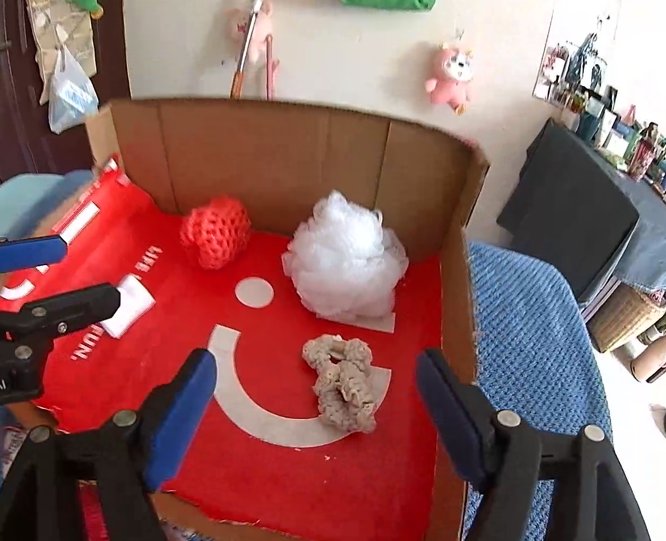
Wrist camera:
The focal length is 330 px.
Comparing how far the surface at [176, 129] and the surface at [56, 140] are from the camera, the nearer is the surface at [176, 129].
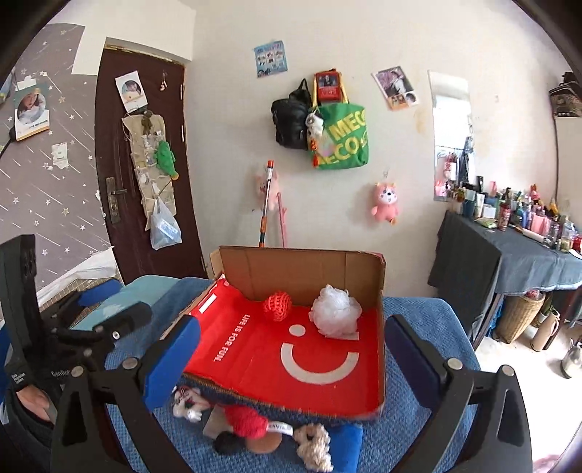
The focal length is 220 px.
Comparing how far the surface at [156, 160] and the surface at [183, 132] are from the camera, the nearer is the surface at [156, 160].
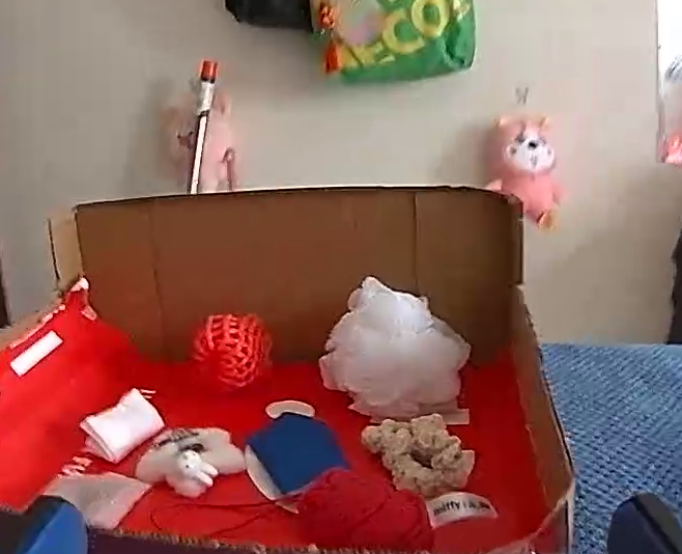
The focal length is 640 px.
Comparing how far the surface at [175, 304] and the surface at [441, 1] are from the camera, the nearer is the surface at [175, 304].
